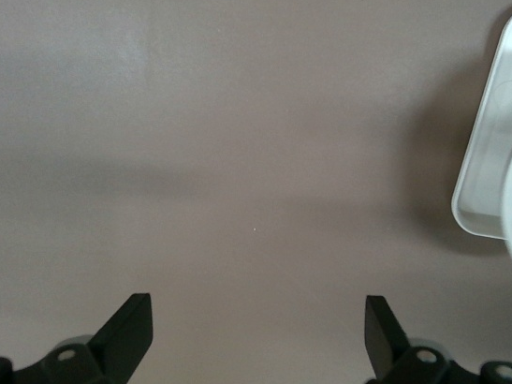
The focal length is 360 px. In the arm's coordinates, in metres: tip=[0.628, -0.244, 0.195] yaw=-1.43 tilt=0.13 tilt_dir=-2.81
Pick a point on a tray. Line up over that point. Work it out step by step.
Tray: at (485, 166)
Going straight down, the gripper lands at: (265, 198)
Offset right in the picture ~ 0.216 m
Offset up in the picture ~ 0.030 m
Picture right, in the arm's axes = (cos(yaw), sin(yaw)) = (cos(-1.43), sin(-1.43)) = (0.140, -0.990)
Picture up, in the arm's axes = (-sin(yaw), cos(yaw)) = (0.990, 0.140)
Move = offset right * picture right + offset up * picture up = 0.216 * (0.140, -0.990) + 0.030 * (0.990, 0.140) = (0.060, -0.210) m
Goal = tip + move = (0.628, -0.244) + (0.060, -0.210) = (0.688, -0.454) m
Distance to move = sqrt(0.060**2 + (-0.210)**2) = 0.218 m
Lined up before moving (within 0.02 m)? 0.218 >= 0.02, so no
